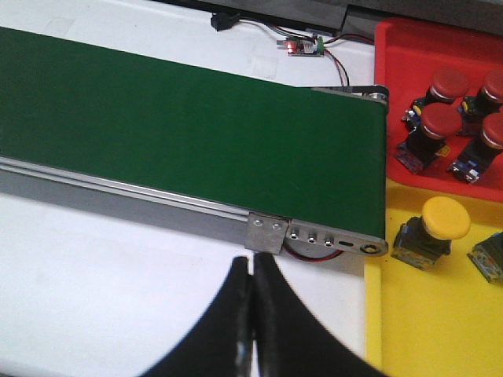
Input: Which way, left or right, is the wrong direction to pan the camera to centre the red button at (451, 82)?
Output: left
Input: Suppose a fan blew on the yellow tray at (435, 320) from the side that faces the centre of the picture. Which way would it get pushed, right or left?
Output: right
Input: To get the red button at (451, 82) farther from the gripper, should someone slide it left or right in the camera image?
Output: right
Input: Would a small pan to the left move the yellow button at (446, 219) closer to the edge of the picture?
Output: yes
